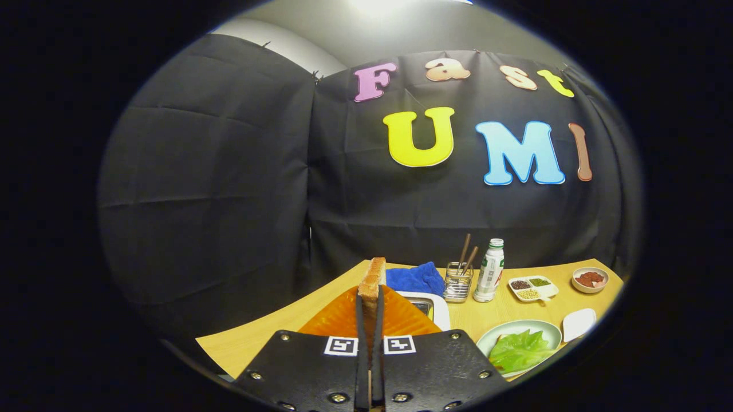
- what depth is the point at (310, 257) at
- 1061 mm
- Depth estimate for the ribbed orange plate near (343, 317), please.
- 93 mm
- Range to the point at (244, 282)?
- 640 mm
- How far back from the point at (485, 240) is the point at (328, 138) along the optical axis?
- 302 mm
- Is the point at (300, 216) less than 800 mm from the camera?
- nope
